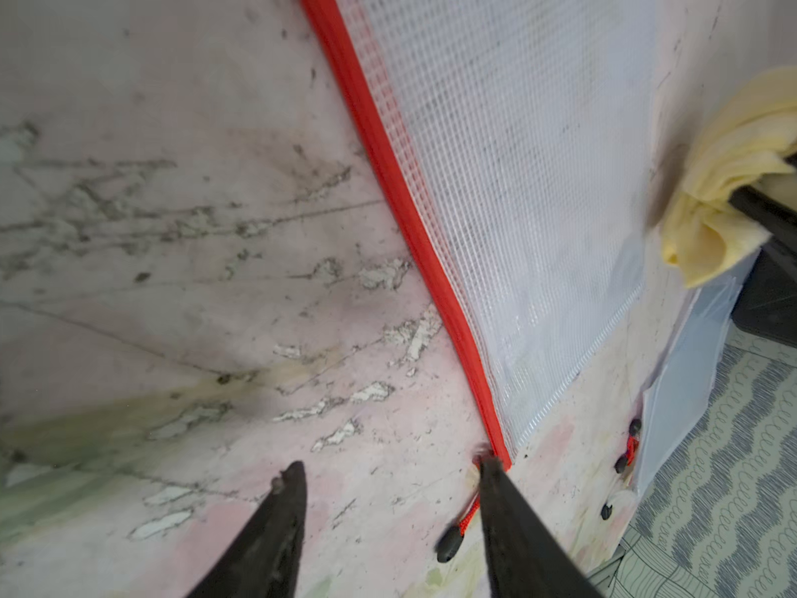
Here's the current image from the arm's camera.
The yellow cloth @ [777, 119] sits twenty-three centimetres from the gripper's fingertips.
